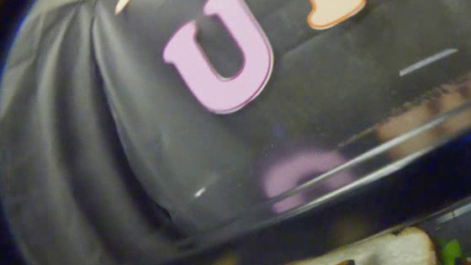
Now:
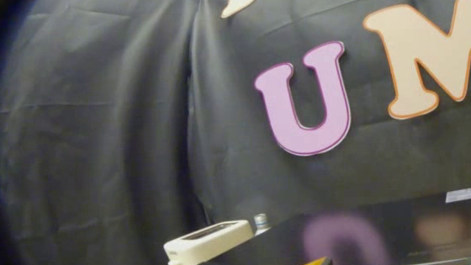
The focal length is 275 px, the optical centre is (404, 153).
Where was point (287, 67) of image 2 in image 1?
[190, 26]
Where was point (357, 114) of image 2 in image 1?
[277, 43]
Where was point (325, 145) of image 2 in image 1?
[254, 88]
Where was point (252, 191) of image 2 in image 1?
[203, 171]
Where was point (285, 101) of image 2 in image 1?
[199, 60]
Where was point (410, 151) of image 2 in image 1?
[350, 64]
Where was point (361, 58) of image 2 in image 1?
out of view
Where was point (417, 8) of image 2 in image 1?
out of view
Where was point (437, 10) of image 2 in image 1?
out of view
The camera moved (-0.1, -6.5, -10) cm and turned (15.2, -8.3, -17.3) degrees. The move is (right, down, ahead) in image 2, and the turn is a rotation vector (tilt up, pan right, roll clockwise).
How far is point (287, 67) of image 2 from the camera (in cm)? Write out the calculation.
Match in image 1: (190, 26)
Lens distortion: too large to triangulate
Depth ≈ 68.8 cm
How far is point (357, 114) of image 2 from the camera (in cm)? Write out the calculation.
Match in image 1: (277, 43)
Lens distortion: too large to triangulate
Depth ≈ 66.1 cm
